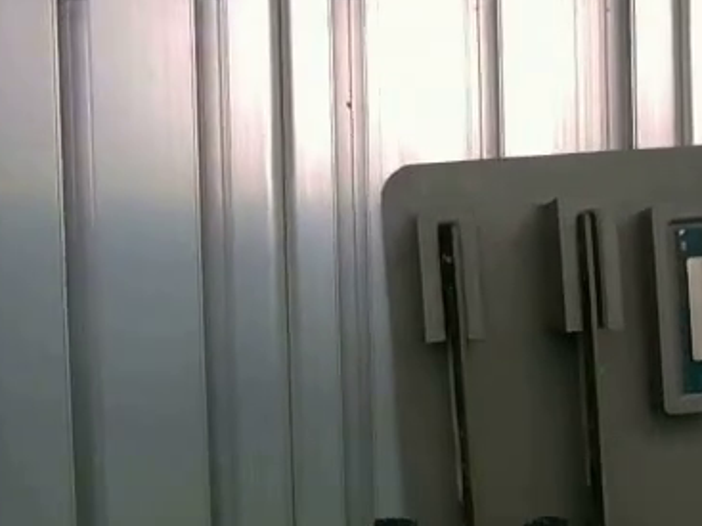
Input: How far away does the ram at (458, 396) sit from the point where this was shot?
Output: 0.208 m
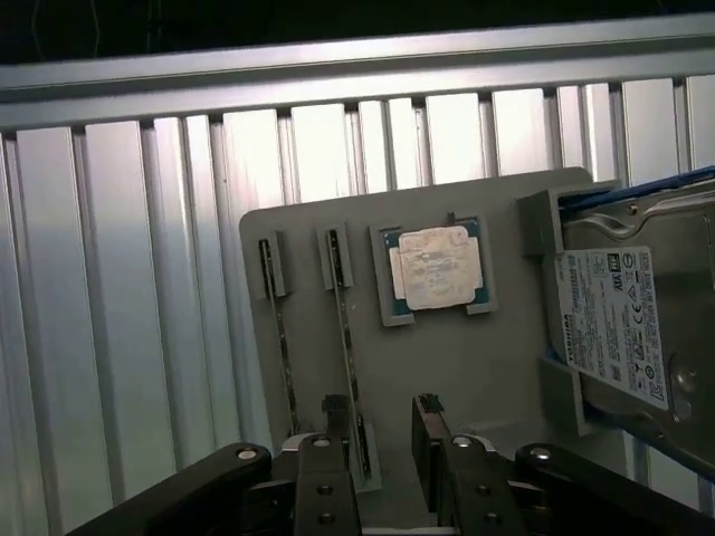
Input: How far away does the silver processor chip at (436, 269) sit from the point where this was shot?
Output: 0.239 m
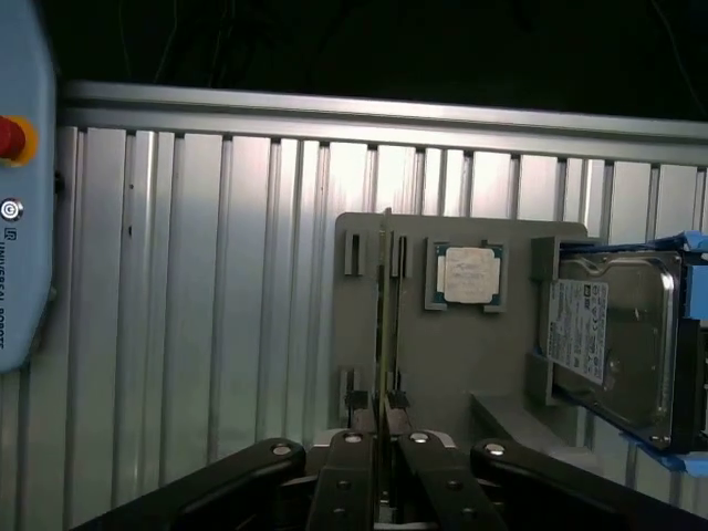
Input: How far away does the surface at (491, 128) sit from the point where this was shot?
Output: 0.358 m
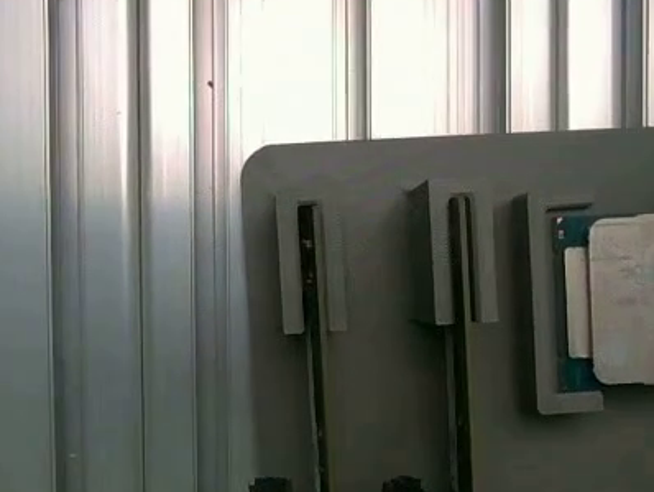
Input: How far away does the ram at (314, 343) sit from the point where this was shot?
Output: 0.157 m
